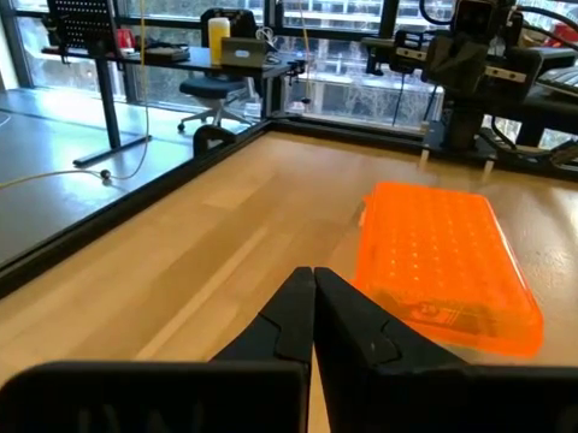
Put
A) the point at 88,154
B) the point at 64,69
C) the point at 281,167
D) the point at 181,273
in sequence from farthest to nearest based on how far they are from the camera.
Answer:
the point at 64,69, the point at 88,154, the point at 281,167, the point at 181,273

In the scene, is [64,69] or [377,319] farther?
[64,69]

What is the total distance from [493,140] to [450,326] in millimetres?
540

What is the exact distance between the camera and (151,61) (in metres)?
2.201

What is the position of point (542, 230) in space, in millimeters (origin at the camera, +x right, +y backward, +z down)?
(319, -496, 18)

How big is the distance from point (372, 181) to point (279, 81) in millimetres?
1886

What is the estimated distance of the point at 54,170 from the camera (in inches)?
105.20

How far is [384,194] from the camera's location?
16.30 inches

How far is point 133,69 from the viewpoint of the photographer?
4.185 meters

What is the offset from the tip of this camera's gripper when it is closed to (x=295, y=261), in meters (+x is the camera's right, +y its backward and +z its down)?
(0.000, -0.297, 0.027)

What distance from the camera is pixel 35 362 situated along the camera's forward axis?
0.899ft

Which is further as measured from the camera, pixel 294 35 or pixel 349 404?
pixel 294 35

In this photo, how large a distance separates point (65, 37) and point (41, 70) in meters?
2.591

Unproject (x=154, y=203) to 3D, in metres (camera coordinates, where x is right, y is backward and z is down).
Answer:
(-0.174, -0.498, -0.016)

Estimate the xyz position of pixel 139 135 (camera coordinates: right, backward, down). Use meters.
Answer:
(-1.348, -3.459, -0.729)

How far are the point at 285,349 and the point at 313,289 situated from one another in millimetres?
27

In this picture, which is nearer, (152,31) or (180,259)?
(180,259)

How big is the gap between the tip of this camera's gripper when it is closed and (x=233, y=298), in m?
0.252

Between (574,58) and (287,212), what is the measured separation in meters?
1.241

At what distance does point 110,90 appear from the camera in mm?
2864

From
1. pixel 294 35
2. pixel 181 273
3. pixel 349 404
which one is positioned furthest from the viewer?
pixel 294 35

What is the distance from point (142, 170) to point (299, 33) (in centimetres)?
180.8

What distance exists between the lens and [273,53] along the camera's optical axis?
6.992 ft

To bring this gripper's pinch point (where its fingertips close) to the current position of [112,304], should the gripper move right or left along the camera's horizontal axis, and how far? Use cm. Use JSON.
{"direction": "left", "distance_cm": 16.0}

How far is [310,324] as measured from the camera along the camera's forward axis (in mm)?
71

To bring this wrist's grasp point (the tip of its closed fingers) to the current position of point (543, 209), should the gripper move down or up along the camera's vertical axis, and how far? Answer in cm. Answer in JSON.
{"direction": "up", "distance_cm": 2.9}

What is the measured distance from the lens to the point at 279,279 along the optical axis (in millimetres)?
378
